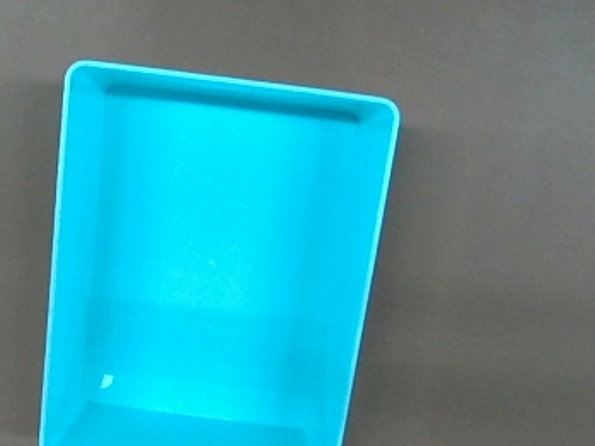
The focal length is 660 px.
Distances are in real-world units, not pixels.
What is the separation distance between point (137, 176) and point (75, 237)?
0.08 metres

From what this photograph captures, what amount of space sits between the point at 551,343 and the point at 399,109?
25.6 cm

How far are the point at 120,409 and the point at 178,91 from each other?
0.961 ft

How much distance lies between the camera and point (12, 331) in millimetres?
585

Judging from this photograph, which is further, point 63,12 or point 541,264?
point 541,264

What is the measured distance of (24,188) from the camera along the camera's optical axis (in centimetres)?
56.6

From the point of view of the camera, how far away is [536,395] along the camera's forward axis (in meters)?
0.64

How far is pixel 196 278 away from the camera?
588 mm

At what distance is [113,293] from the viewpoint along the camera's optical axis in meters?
0.58

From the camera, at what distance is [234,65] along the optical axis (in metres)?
0.56

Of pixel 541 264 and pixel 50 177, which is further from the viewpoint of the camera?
pixel 541 264

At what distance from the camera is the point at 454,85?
1.916ft

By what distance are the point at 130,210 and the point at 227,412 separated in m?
0.21

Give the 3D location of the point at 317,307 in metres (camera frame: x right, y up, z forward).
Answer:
(0.017, -0.077, 0.601)

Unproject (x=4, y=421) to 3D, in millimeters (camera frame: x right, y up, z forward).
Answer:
(-282, -191, 598)

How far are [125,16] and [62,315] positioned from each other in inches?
10.10

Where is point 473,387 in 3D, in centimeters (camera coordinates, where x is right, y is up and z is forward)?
(16.2, -15.4, 62.9)

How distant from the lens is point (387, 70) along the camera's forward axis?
0.58 metres

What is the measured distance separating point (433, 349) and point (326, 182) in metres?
0.18

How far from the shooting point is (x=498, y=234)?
1.994 ft
